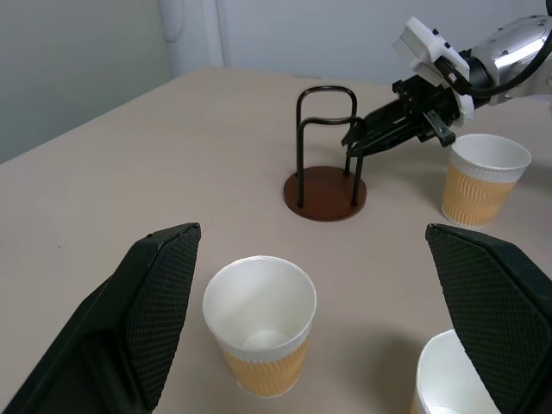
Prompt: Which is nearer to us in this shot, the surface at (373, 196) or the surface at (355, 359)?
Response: the surface at (355, 359)

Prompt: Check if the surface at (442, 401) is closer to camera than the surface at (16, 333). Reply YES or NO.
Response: YES

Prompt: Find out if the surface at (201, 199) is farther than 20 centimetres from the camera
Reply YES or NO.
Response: YES

